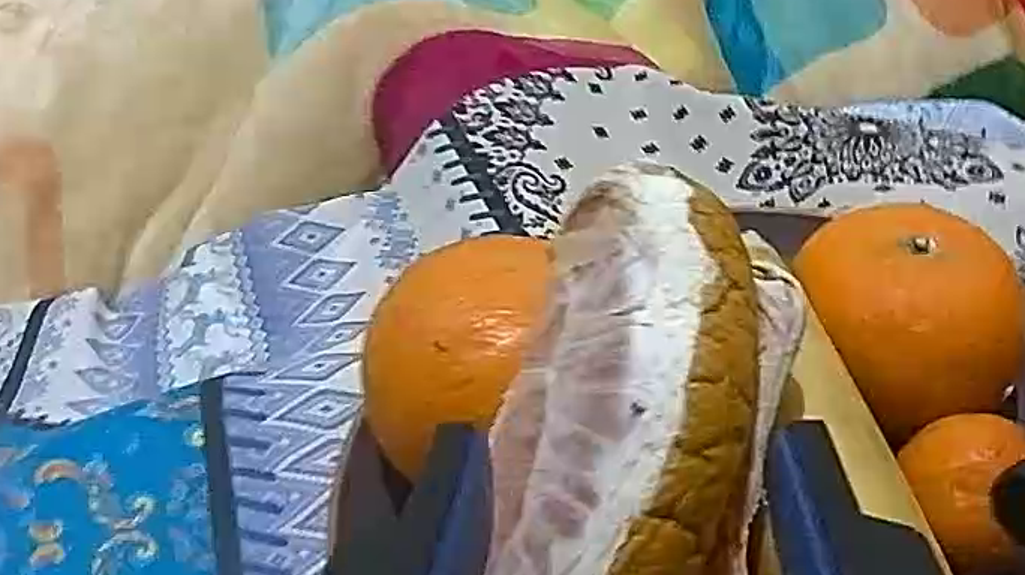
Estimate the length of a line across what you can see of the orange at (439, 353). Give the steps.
Actual size ≈ 5.5 cm
Edges: (388, 457), (499, 235)
Size in the image = √((499 − 388)² + (457 − 235)²) = 248 px
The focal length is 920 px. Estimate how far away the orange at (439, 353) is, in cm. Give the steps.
Distance from the camera = focal length × actual size ÷ size in the image = 920 × 5.5 ÷ 248 = 20.4 cm
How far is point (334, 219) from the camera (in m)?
0.38
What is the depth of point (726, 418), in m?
0.14
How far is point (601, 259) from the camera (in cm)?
16.2
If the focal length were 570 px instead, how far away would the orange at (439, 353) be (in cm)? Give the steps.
Distance from the camera = focal length × actual size ÷ size in the image = 570 × 5.5 ÷ 248 = 12.6 cm
